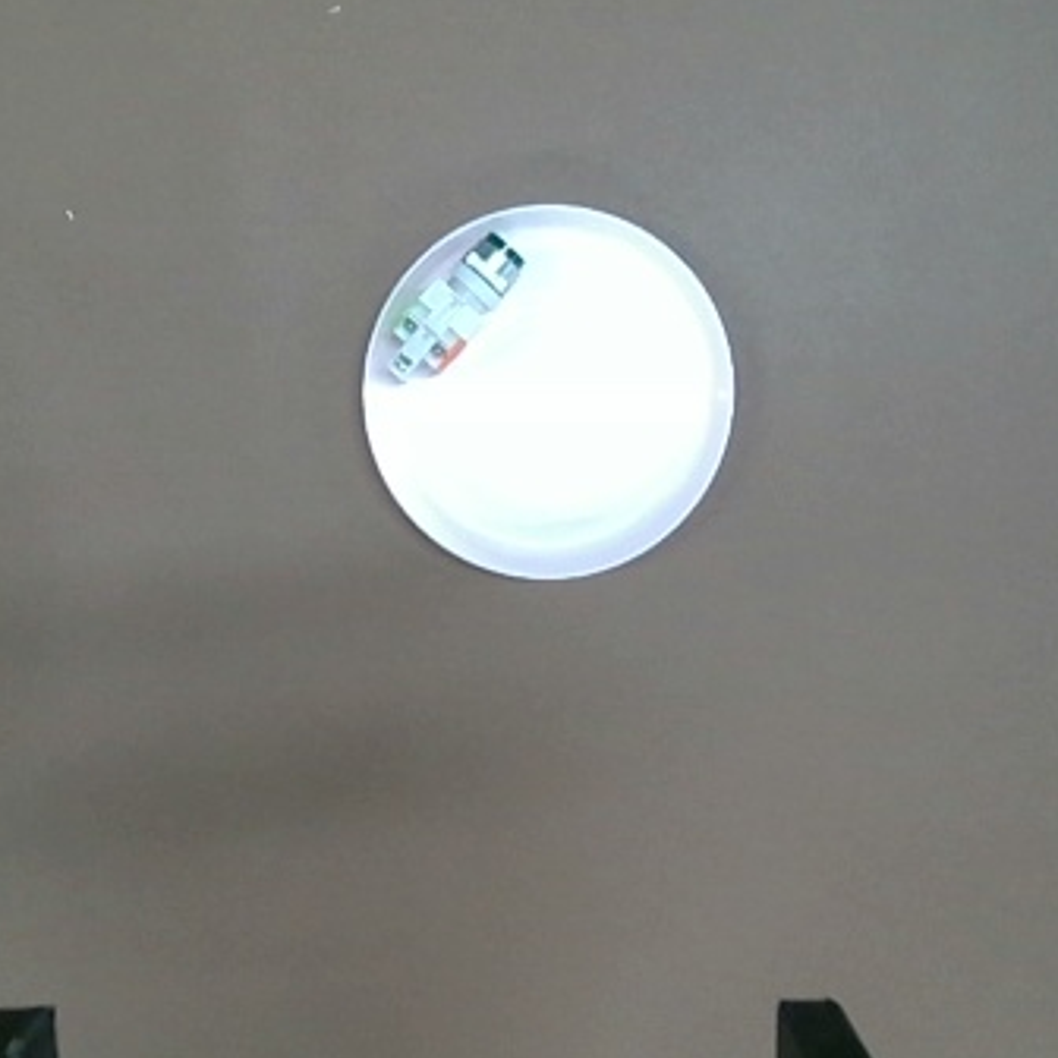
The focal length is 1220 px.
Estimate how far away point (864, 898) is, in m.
0.662
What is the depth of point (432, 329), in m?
0.583
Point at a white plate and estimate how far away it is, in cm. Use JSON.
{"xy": [565, 445], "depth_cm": 62.0}
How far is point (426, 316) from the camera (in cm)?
58.2
